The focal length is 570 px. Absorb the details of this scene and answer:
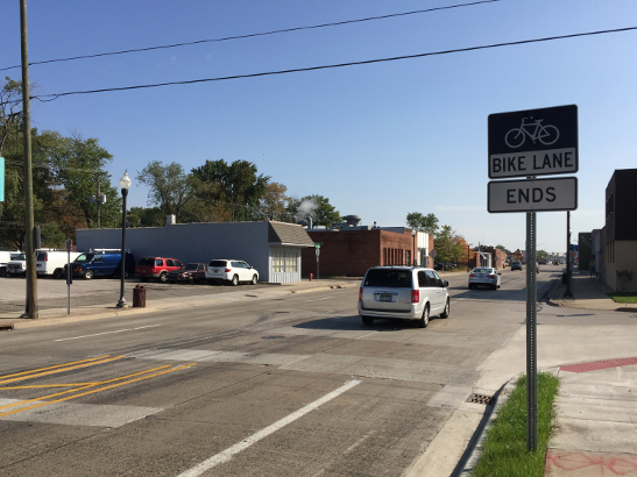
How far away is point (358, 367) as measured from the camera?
10.0 metres

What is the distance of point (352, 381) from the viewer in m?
8.90

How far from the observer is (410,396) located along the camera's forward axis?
26.4ft

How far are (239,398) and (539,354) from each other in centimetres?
702

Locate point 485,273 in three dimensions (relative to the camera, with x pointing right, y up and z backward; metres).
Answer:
(10.82, -2.31, -36.83)

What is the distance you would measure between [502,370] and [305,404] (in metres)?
4.35

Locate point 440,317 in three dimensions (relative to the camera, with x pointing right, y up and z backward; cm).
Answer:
(400, -257, -1854)

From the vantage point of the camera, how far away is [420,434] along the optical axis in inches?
247

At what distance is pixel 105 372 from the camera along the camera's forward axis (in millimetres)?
9316

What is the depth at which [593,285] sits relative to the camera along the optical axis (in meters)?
42.0

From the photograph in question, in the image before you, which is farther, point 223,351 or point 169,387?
point 223,351

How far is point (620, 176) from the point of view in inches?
1271

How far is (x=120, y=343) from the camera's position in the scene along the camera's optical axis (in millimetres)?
12762

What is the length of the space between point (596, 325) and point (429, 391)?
36.1 feet

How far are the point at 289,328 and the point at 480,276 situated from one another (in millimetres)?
24137

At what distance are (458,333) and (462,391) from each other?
676 centimetres

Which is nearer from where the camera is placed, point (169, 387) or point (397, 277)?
point (169, 387)

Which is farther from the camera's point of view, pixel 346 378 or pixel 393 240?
pixel 393 240

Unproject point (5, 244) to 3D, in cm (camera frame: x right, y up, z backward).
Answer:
(-3982, -82, -7217)

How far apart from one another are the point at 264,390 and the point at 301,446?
8.10 ft

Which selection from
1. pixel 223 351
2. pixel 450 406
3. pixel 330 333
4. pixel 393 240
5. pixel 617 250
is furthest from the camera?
pixel 393 240

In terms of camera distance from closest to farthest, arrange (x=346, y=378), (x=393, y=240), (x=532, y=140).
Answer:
(x=532, y=140)
(x=346, y=378)
(x=393, y=240)

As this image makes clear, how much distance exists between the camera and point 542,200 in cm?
491
